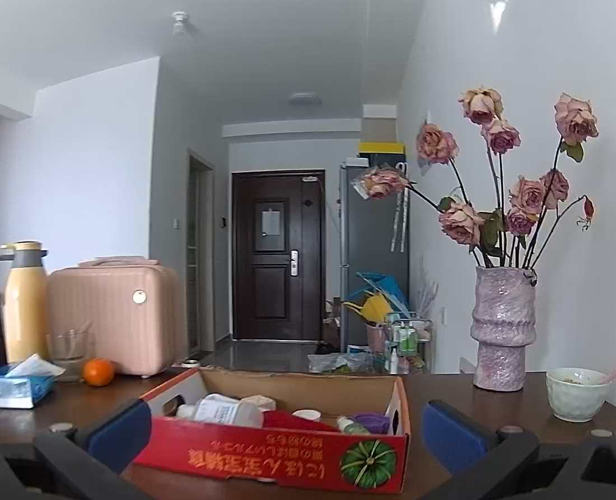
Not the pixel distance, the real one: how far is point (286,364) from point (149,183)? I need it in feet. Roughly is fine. 7 feet
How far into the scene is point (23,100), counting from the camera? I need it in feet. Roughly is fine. 10 feet
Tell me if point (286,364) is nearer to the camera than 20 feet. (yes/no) yes
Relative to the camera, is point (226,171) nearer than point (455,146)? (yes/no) no
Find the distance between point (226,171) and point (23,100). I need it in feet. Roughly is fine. 9 feet
